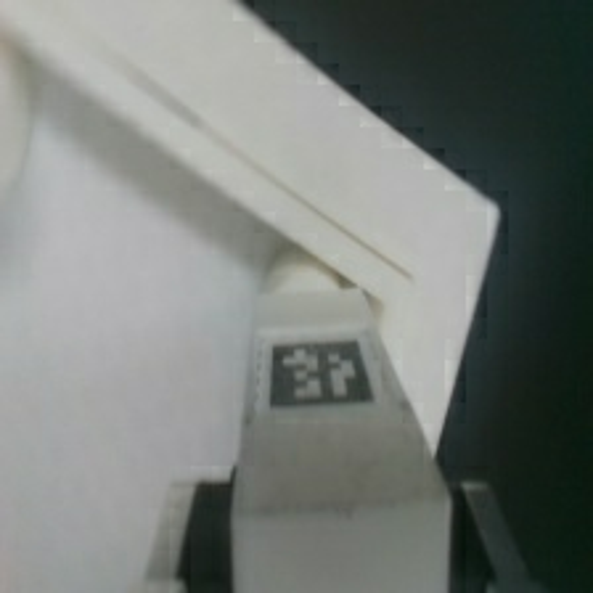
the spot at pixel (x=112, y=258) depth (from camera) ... 14.5 centimetres
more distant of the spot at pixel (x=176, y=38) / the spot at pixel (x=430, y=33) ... the spot at pixel (x=430, y=33)
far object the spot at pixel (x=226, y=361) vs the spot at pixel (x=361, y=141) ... the spot at pixel (x=226, y=361)
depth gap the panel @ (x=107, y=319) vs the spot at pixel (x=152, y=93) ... 3.3 centimetres
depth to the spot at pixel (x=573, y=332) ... 16.3 centimetres
